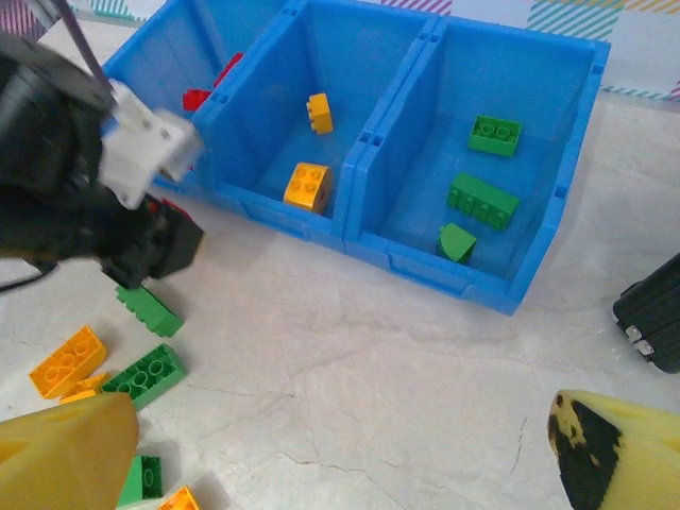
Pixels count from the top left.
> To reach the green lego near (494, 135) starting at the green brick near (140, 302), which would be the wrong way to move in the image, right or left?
left
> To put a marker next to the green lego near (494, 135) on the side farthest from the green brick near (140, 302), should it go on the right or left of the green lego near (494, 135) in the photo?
right
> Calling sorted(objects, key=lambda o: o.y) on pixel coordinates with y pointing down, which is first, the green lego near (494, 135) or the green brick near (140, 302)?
the green lego
